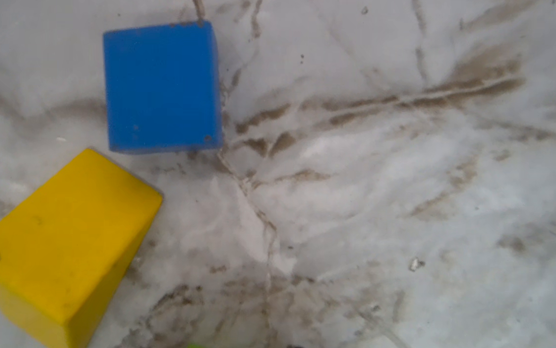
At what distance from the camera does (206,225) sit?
3.89 inches

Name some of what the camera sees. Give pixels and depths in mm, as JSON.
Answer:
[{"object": "yellow block", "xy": [64, 249], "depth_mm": 75}]

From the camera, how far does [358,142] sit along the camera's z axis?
102 millimetres

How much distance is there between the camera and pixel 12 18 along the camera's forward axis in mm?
96

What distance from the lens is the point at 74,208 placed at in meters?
0.082

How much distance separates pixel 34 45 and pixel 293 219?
0.097m

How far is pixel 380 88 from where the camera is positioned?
0.335ft

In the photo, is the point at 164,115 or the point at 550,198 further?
the point at 550,198

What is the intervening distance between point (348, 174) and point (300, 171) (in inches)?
0.55

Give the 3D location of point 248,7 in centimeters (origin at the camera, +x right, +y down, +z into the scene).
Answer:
(-1.0, -4.6, 10.0)

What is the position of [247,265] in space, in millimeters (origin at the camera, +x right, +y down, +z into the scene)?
(-10, 26, 99)

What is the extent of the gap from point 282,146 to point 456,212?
52 mm

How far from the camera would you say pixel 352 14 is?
102 millimetres

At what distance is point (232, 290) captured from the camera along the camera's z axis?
0.099 m

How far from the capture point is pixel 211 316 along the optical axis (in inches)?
3.87

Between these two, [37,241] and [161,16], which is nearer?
[37,241]

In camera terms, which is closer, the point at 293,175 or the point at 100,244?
the point at 100,244
